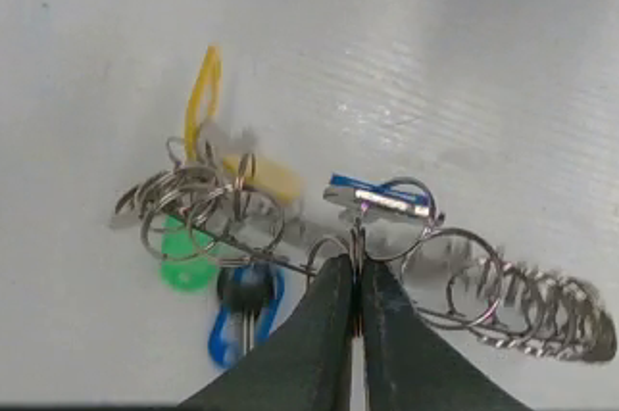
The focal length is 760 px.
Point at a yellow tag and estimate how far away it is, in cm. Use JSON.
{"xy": [204, 91], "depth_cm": 30.4}
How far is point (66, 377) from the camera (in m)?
0.305
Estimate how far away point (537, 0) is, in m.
0.305
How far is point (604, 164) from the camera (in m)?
0.306
